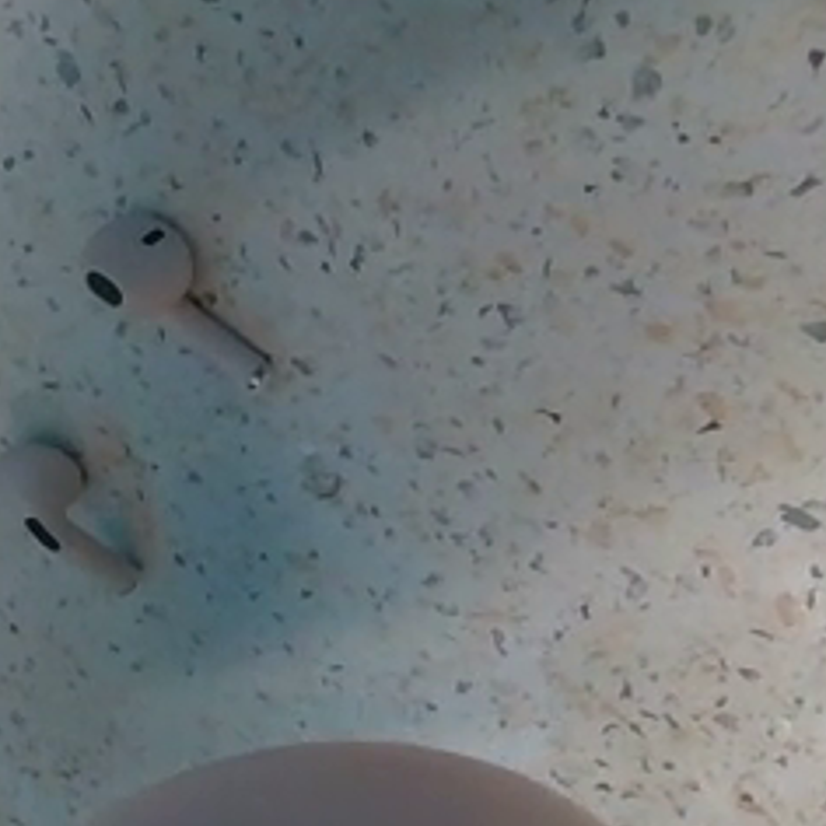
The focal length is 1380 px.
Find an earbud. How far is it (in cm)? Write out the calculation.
Pixel: (43, 477)
Edge pixels: (19, 447), (114, 589)
Apparent size = sqrt((114 - 19)**2 + (589 - 447)**2) = 171 px
Actual size ~ 3.1 cm
Distance from the camera = focal length * actual size / apparent size = 1380 * 3.1 / 171 = 25.0 cm
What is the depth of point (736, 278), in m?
0.161
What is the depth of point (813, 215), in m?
0.152
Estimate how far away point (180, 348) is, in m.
0.215
